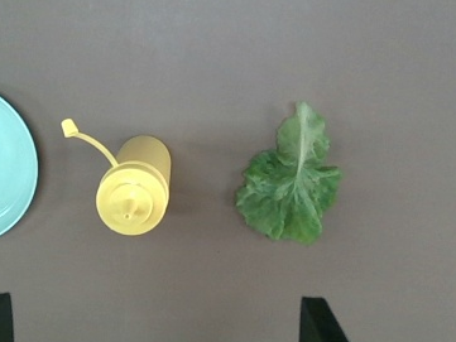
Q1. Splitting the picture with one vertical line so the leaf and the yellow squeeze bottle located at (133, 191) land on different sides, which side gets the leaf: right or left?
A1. Right

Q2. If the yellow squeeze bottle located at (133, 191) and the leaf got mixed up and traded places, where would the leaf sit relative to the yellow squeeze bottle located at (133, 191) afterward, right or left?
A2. Left

